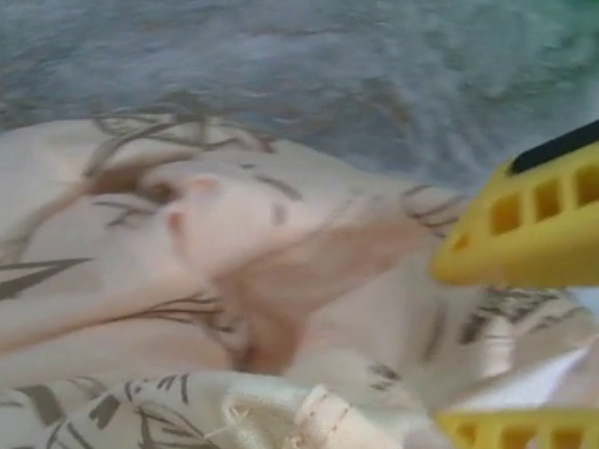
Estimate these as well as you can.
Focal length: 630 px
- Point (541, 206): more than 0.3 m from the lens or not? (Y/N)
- N
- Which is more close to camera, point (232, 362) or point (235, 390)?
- Point (235, 390)
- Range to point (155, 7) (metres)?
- 0.300 m
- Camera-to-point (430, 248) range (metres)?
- 0.201 m
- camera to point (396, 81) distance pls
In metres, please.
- 0.330 m
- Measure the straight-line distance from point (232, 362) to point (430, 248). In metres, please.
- 0.071 m
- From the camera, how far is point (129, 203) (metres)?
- 0.199 m
